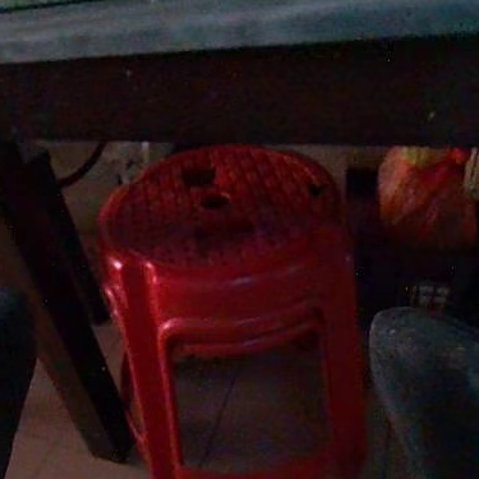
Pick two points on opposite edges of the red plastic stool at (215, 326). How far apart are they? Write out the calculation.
Real size ≈ 27.5 cm
Edges: (123, 344), (356, 301)
Apparent size = √((356 - 123)² + (344 - 301)²) = 237 px
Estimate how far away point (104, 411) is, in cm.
81.0
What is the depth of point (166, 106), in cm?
38.0
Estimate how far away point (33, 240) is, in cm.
58.6
